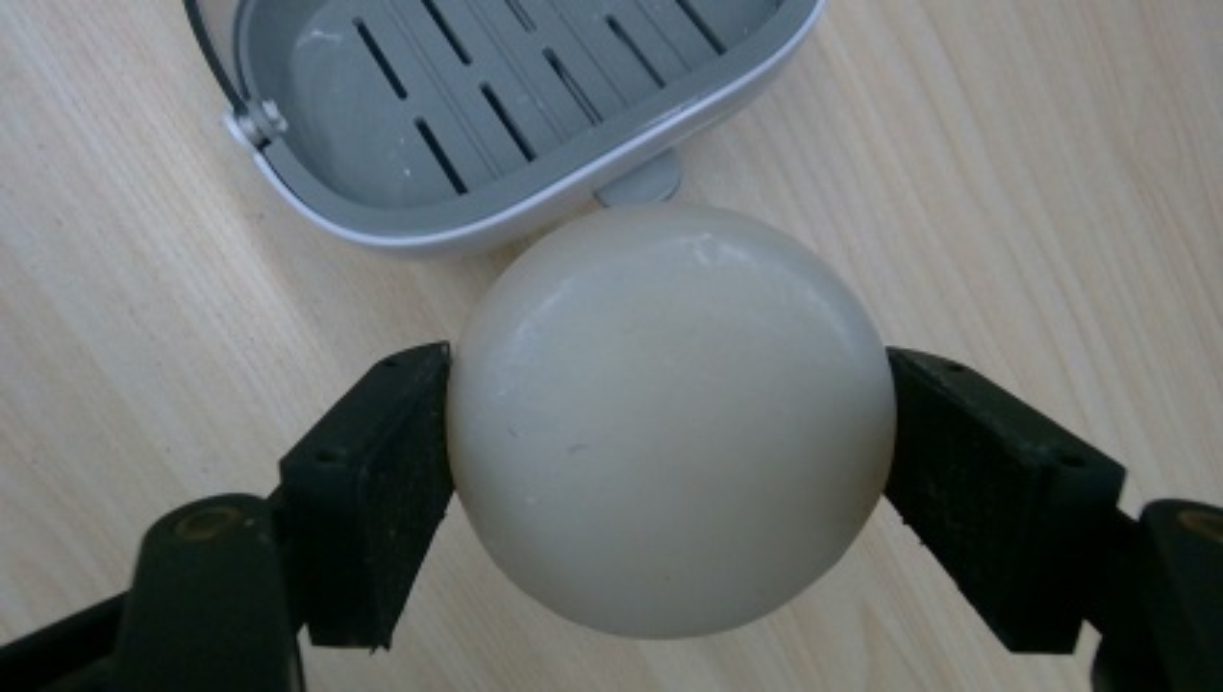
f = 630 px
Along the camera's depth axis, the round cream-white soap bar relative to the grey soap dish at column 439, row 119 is closer.
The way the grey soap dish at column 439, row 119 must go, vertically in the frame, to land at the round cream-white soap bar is down.
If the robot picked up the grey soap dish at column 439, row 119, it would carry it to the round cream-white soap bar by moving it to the right in the frame.
